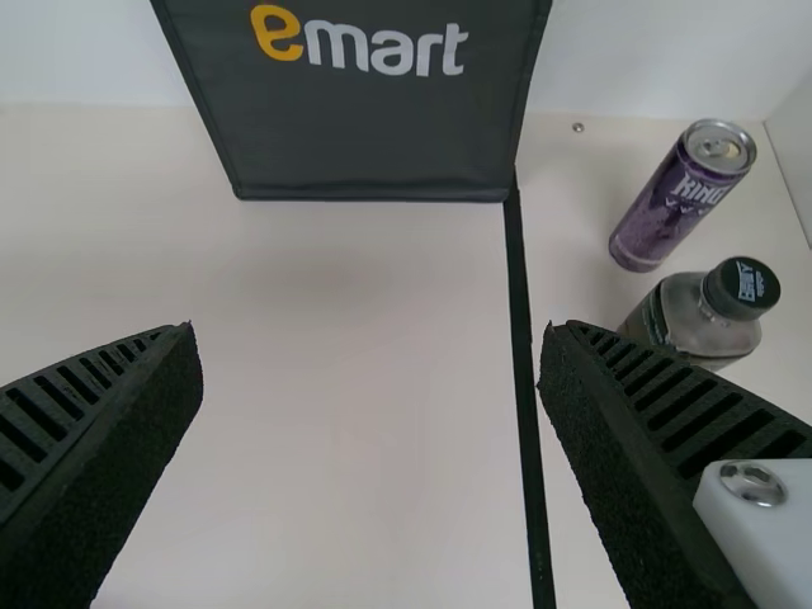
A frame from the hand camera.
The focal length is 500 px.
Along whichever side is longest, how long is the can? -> about 157 millimeters
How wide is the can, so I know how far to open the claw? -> about 56 millimeters
